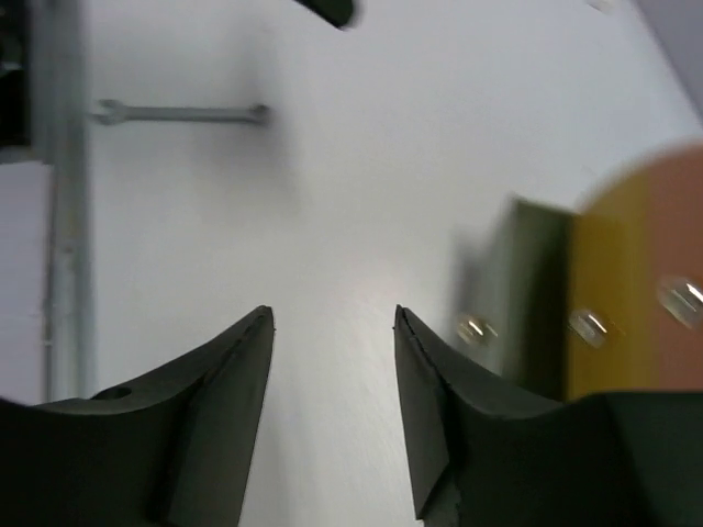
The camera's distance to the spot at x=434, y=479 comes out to 8.0 cm.
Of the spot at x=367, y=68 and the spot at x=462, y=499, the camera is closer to the spot at x=462, y=499.
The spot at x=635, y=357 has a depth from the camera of 24.8 cm.
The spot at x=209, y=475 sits 8.3 cm from the camera.
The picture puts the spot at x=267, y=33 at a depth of 51.3 cm.
